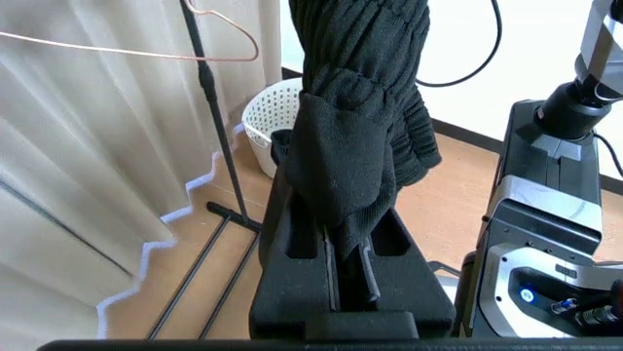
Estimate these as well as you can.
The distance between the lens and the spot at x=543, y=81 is 53.0in.
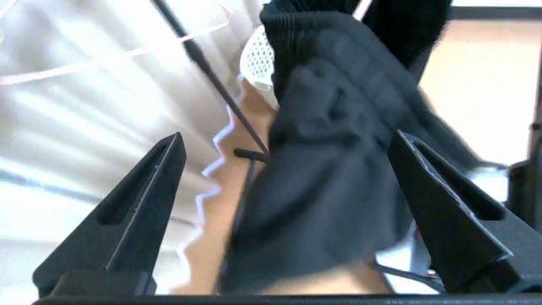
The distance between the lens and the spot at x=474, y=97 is 48.5in.
